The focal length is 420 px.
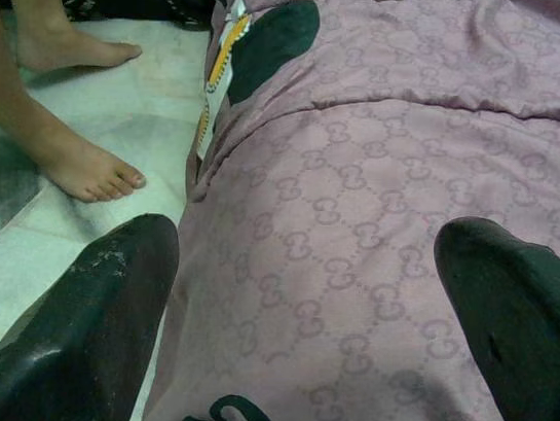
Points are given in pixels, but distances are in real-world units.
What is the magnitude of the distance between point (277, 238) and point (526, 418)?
14.5 cm

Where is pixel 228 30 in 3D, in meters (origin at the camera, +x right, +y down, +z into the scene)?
(-0.051, -0.179, 0.416)

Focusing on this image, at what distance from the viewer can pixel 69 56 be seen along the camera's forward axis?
2.719 feet

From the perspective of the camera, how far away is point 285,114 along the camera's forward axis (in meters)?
0.265

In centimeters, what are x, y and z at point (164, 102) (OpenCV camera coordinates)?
(-23.6, -22.2, 86.4)

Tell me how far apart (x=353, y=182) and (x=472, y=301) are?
0.131m

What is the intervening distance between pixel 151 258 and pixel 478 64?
11.01 inches

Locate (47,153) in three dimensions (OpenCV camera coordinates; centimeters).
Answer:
(-38.0, -9.2, 68.8)

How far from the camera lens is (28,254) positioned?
0.658 meters

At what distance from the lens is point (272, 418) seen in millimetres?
174

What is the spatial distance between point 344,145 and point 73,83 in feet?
2.720

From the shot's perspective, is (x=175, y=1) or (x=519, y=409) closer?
(x=519, y=409)

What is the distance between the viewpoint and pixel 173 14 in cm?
98.9

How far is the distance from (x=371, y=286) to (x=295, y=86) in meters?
0.155

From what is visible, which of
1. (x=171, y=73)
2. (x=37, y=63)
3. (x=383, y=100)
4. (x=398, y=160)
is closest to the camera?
(x=398, y=160)

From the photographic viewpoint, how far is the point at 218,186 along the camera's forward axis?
11.12 inches

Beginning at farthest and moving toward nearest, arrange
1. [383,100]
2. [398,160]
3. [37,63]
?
[37,63] > [383,100] > [398,160]

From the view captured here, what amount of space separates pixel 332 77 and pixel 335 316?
164 mm

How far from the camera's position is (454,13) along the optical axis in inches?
12.65

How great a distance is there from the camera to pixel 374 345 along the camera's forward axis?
0.163 meters

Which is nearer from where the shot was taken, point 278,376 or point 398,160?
point 278,376

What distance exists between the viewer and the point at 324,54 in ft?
0.949
